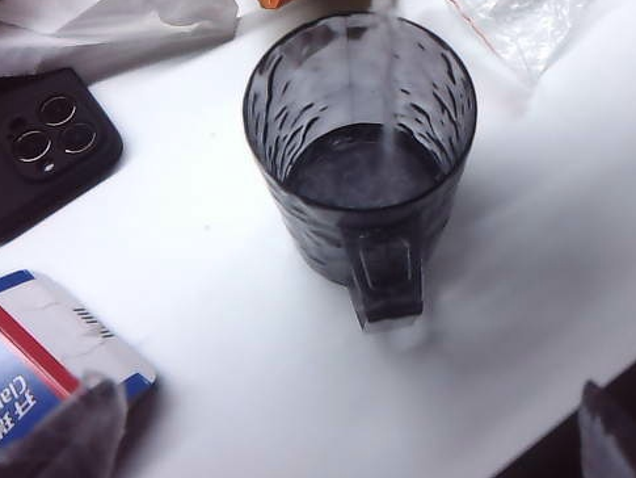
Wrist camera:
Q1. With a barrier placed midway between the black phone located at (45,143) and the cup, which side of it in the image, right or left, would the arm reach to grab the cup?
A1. right

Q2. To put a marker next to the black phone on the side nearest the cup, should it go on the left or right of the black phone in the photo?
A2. right

